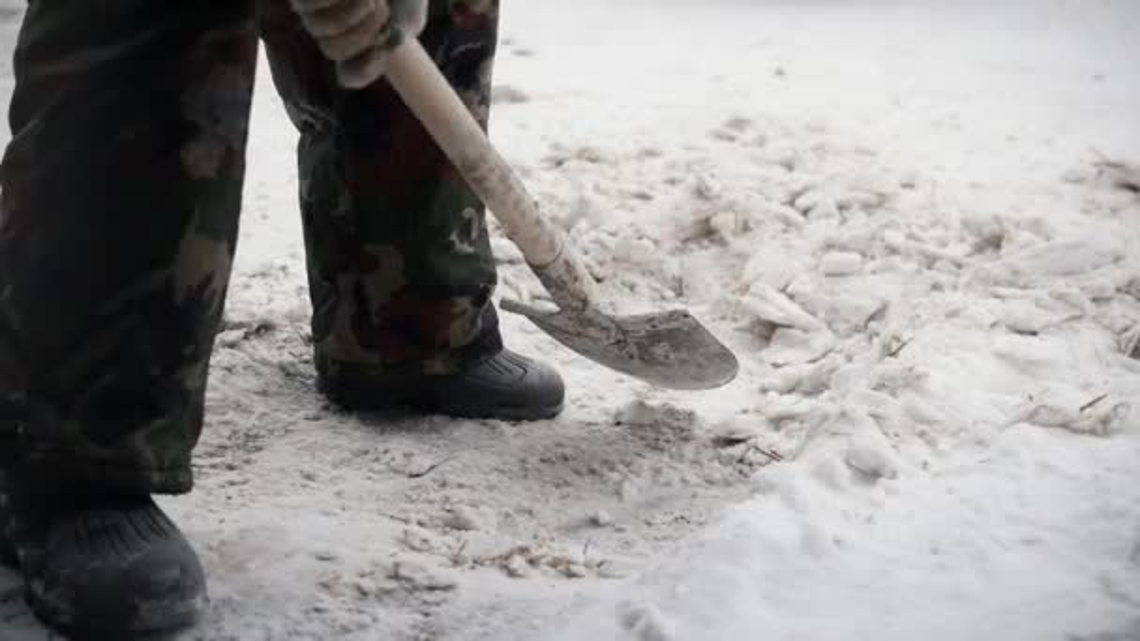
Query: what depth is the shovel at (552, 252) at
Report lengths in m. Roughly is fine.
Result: 2.2 metres
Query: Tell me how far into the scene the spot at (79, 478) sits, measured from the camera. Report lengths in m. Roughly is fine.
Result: 1.8 metres
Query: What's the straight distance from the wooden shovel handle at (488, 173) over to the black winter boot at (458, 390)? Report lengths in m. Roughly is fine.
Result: 0.4 metres
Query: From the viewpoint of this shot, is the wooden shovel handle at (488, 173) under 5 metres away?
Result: yep
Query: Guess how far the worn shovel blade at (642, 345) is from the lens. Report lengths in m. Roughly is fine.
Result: 2.3 metres
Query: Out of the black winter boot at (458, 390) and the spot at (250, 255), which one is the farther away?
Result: the spot at (250, 255)
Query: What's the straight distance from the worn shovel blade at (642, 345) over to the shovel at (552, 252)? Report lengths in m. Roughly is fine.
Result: 0.2 metres
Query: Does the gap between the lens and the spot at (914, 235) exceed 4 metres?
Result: nope
